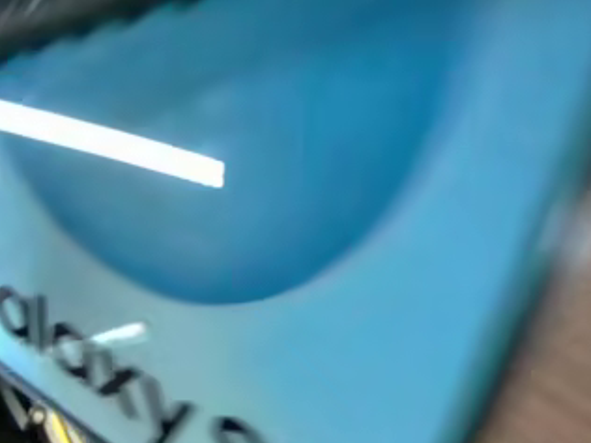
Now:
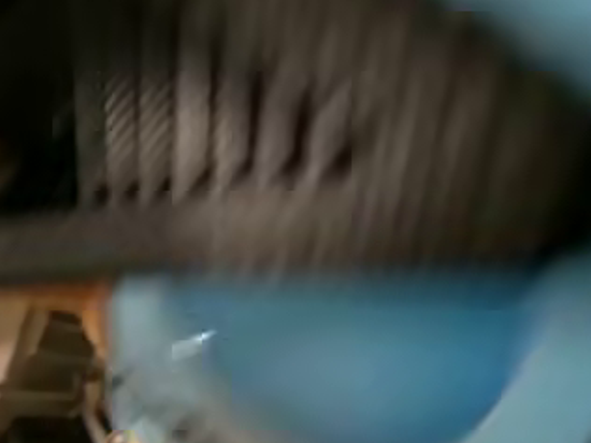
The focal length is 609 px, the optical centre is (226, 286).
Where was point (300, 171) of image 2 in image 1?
out of view
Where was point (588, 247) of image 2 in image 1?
out of view
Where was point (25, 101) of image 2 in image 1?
out of view
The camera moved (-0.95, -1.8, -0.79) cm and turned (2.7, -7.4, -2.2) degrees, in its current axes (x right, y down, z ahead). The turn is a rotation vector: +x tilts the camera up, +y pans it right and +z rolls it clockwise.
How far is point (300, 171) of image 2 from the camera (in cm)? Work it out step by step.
Match in image 1: out of view, so can't triangulate
Depth ≈ 5.1 cm
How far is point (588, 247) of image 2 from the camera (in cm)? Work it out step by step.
Match in image 1: out of view, so can't triangulate
Depth ≈ 4.2 cm
